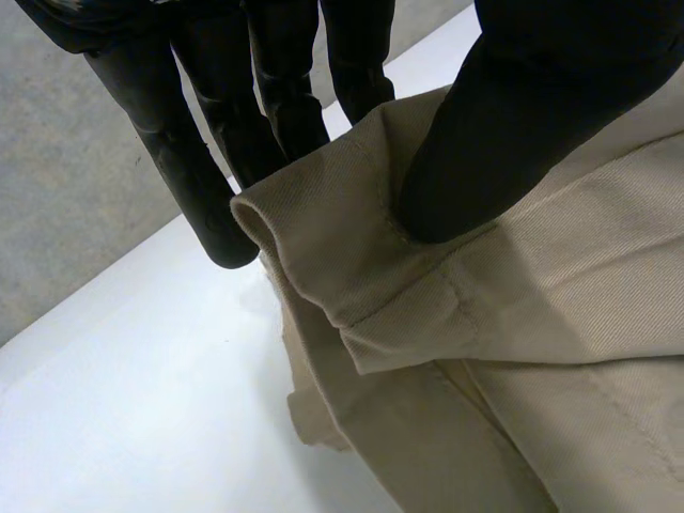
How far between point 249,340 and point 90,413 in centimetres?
16.8

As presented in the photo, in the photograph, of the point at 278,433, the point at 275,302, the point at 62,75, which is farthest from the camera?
the point at 62,75

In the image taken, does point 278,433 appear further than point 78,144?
No

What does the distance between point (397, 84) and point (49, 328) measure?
2.008 feet

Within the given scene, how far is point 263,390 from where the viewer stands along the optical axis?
0.29 metres

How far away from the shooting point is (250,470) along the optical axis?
0.816ft

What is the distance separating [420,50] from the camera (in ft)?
2.37

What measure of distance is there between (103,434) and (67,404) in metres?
0.09

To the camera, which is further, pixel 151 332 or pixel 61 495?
pixel 151 332

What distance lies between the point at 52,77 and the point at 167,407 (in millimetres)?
475

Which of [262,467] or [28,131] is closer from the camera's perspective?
[262,467]

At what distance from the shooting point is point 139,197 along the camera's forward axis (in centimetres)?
63.6

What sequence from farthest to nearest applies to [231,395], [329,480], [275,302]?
1. [275,302]
2. [231,395]
3. [329,480]

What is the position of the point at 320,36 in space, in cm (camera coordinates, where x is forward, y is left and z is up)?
(69.0, 3.8, 36.9)

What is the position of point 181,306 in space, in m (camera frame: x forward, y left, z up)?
(0.440, 0.170, -0.049)

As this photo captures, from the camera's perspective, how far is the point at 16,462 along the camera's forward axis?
368 millimetres

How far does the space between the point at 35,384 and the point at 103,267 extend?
220 millimetres

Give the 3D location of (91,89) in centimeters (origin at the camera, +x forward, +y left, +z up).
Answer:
(56.3, 34.1, 23.1)

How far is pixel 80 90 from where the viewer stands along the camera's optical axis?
0.56 meters

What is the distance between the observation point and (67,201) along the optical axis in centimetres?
59.3

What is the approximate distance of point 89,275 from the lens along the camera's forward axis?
63.6cm

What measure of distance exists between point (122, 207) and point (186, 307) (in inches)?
11.43

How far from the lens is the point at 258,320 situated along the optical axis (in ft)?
1.17
